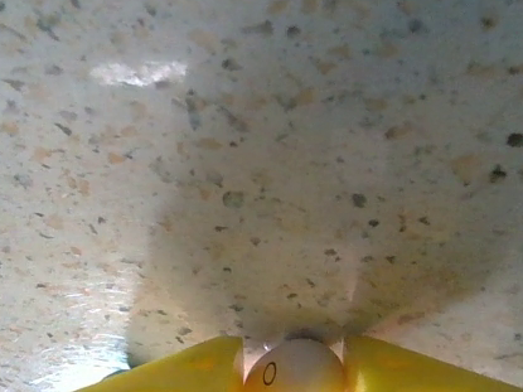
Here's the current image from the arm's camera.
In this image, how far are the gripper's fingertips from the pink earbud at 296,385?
0.011 m.
